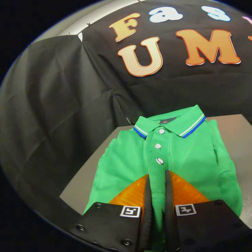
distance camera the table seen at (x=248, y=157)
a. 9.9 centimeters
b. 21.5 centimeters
a

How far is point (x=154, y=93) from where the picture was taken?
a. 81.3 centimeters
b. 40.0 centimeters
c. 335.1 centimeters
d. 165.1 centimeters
a

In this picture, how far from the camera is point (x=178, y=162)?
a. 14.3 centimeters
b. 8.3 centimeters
a

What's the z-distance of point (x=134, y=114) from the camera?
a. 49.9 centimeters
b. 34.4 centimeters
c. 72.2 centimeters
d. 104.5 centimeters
d

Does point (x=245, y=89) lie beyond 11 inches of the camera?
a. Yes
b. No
a

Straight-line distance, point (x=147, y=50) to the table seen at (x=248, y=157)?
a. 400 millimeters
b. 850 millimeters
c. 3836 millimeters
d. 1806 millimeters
b

